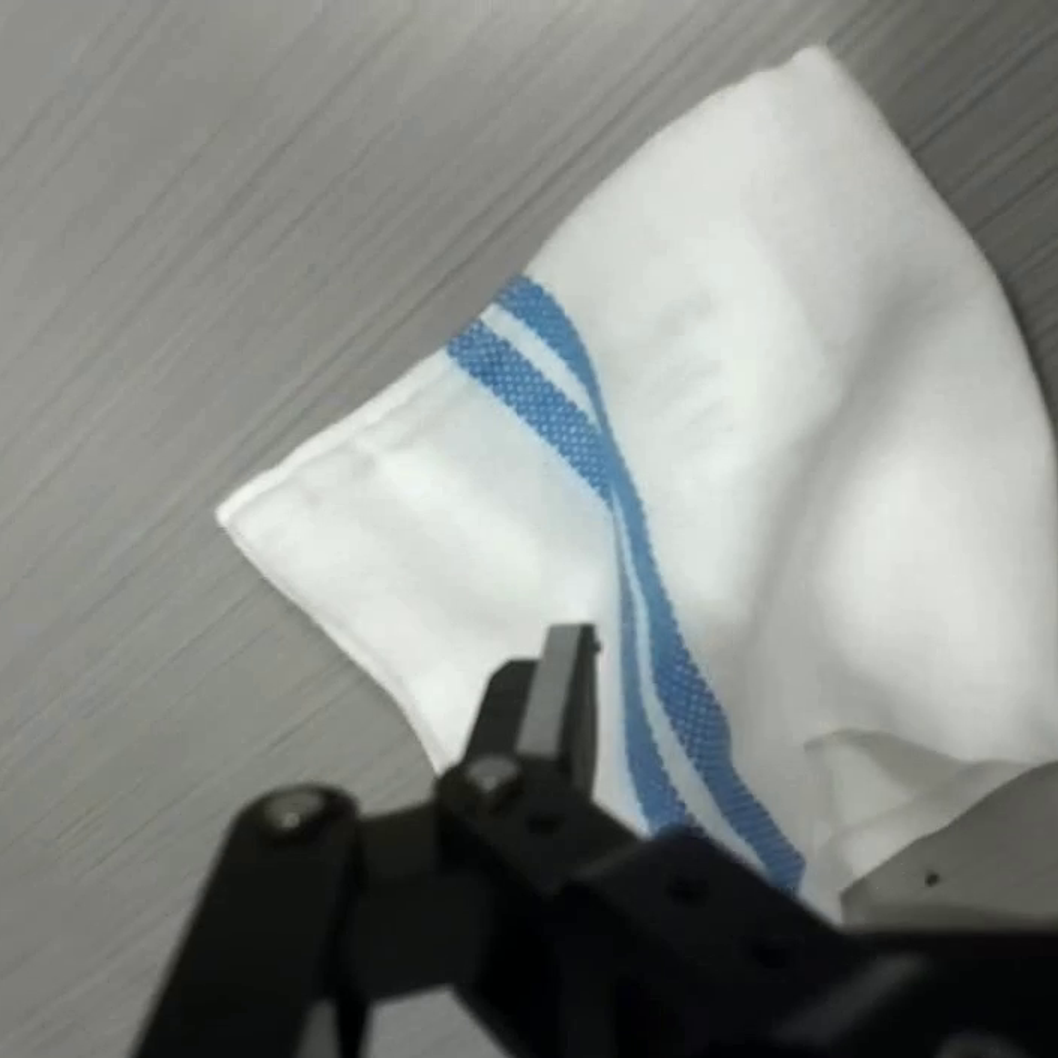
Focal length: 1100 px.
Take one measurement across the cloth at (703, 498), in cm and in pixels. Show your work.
True size ≈ 14.9 cm
Edge pixels: (516, 279), (966, 808)
Apparent size = √((966 - 516)² + (808 - 279)²) = 695 px
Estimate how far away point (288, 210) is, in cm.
23.0
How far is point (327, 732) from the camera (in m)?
0.28
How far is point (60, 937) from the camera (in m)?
0.33
